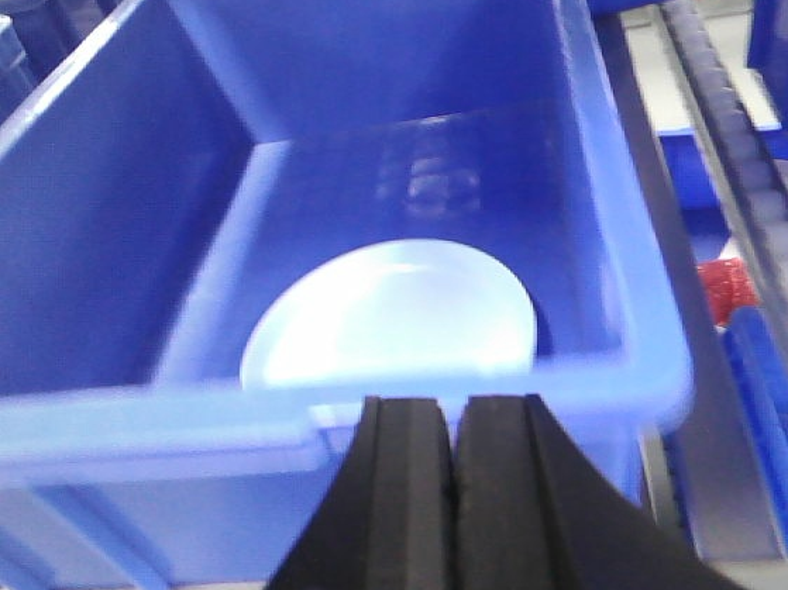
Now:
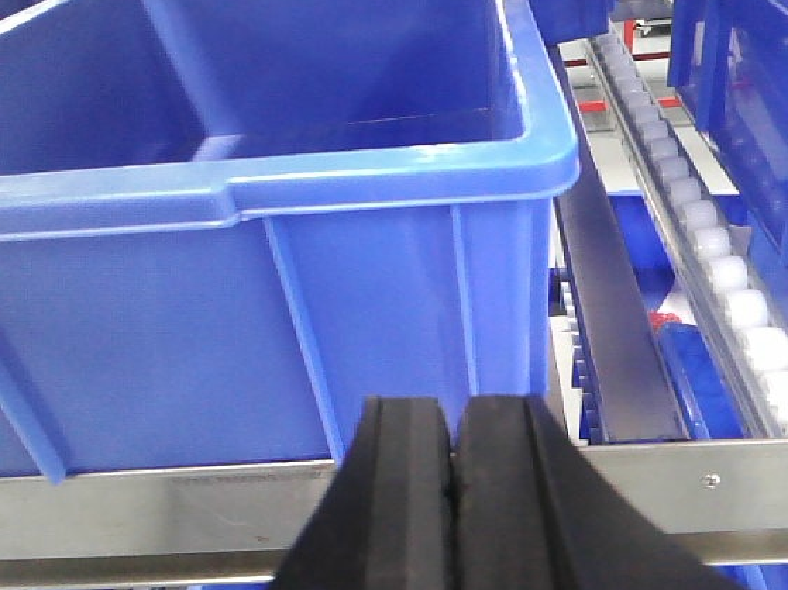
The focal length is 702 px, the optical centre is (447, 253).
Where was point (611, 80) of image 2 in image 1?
[677, 48]
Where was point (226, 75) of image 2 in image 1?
[269, 82]
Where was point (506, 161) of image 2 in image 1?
[611, 388]
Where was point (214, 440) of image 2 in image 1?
hidden
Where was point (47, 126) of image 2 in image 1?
[102, 191]
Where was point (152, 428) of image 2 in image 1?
[250, 565]
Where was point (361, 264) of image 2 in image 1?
hidden
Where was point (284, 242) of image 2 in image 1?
hidden
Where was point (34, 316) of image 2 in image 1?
[130, 503]
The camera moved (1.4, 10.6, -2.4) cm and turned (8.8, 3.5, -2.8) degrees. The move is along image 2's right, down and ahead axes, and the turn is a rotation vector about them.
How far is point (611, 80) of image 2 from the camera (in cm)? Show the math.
In image 1: (677, 48)
Lens distortion: small
Corrected for the turn = (677, 48) rotated by (-8.8, -3.5, 2.8) degrees = (631, 173)
Parallax in y = 173 - 80 = 93 px
Pixels from centre = 173 - 253 = -80 px
Depth = (focal length * move down - pixels from centre * move ahead) / parallax = (702 * 10.6 - (-80) * (-2.4)) / 93 = (7441.2 - 192) / 93 = 7249.2 / 93 = 77.9 cm
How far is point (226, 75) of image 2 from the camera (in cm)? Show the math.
In image 1: (269, 82)
Lens distortion: small
Corrected for the turn = (269, 82) rotated by (-8.8, -3.5, 2.8) degrees = (234, 182)
Parallax in y = 182 - 75 = 107 px
Pixels from centre = 182 - 253 = -71 px
Depth = (focal length * move down - pixels from centre * move ahead) / parallax = (702 * 10.6 - (-71) * (-2.4)) / 107 = (7441.2 - 170.4) / 107 = 7270.8 / 107 = 68.0 cm
